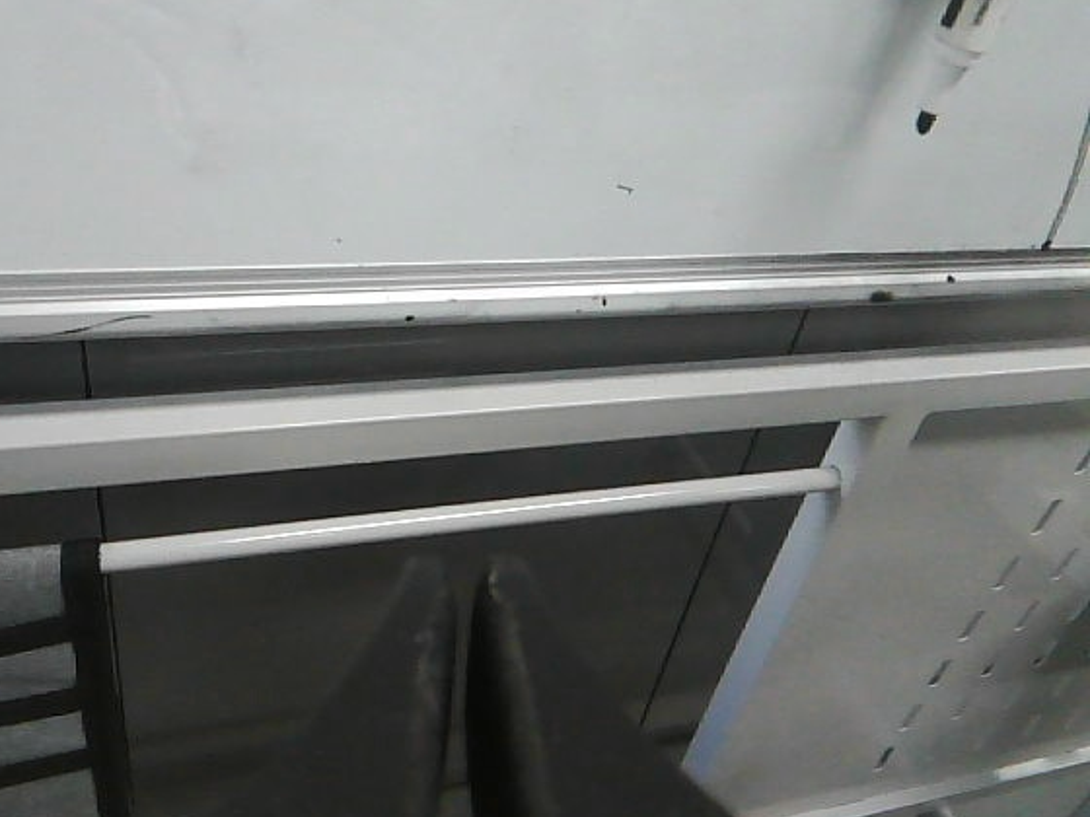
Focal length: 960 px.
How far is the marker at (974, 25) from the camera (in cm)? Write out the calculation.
Actual span ≈ 1.4 cm
Endpoints: (944, 12), (994, 34)
Apparent span = √((994 − 944)² + (34 − 12)²) = 55 px
Distance = focal length × actual span ÷ apparent span = 960 × 1.4 ÷ 55 = 24.4 cm
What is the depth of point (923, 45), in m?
0.284
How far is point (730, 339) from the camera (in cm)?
34.3
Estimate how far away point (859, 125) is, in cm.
29.5
